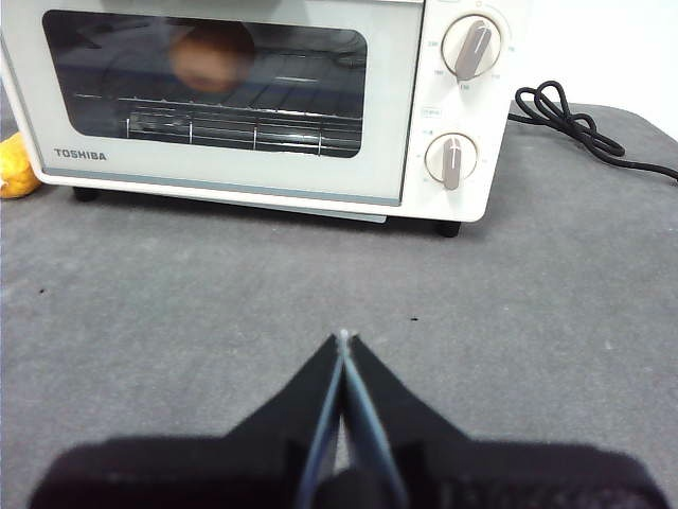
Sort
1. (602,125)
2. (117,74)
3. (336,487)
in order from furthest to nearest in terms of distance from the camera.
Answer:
(602,125), (117,74), (336,487)

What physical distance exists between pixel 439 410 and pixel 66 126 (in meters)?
0.334

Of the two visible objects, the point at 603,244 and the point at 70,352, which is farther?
the point at 603,244

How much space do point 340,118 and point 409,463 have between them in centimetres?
30.1

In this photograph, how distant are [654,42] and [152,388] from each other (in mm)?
793

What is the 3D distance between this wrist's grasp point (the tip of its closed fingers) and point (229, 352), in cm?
16.7

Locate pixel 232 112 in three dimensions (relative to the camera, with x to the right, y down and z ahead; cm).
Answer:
(-8.3, -10.1, 34.5)

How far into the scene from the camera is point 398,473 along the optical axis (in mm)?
69

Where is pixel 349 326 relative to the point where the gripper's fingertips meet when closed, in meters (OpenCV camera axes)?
(0.001, 0.021, 0.172)

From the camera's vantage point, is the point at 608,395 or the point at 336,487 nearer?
the point at 336,487

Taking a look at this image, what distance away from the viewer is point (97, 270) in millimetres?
337

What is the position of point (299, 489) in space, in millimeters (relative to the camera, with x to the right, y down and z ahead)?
(-7, 34, 69)

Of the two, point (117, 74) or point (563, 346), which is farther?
point (117, 74)

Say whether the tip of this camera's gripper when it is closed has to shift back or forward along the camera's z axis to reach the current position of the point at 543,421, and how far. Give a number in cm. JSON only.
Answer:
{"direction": "forward", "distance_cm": 12.1}

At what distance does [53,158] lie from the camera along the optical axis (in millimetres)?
376

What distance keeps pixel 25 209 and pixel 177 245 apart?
143 millimetres

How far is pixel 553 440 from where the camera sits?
0.803ft

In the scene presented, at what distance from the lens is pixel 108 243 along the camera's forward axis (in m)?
0.365

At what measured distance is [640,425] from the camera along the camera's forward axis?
0.255 m

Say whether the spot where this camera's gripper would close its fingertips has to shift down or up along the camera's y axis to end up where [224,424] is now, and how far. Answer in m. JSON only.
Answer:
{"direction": "down", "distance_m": 0.061}

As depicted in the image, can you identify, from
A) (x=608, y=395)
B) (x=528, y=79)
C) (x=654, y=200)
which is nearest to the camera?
(x=608, y=395)

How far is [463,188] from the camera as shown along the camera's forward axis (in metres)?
0.353

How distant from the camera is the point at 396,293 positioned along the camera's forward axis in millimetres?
336

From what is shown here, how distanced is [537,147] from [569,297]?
0.979 ft

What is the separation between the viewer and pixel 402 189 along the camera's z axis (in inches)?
14.21

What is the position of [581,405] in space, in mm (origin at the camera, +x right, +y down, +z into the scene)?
(129, 84, 265)

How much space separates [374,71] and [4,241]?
300 mm
